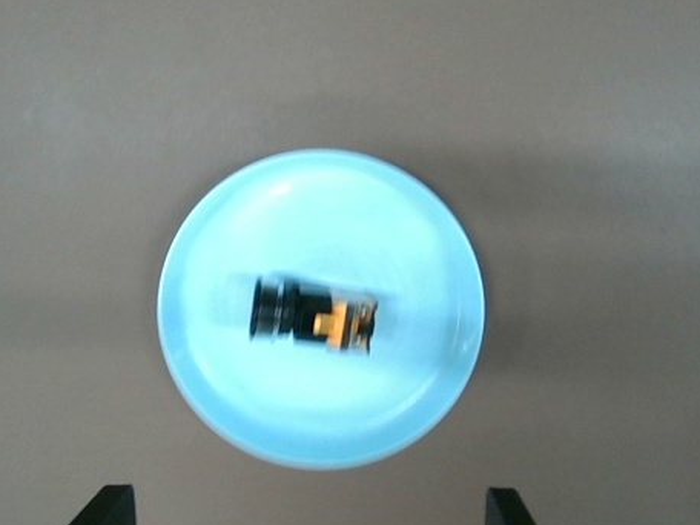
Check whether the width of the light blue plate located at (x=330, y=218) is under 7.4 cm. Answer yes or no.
no
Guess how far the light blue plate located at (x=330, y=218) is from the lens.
The camera is 33.7 cm from the light blue plate located at (x=330, y=218).
